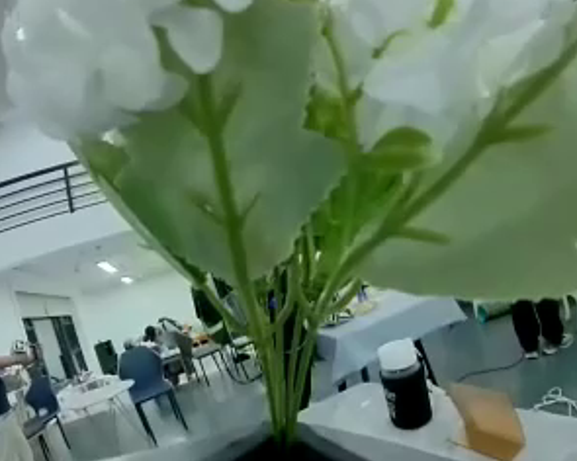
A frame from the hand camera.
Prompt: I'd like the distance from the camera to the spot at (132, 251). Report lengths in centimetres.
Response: 457 cm.

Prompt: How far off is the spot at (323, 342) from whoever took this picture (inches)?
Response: 53 in.

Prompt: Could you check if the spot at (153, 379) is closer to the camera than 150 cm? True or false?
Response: False.

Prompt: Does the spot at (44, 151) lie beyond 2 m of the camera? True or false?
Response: True.

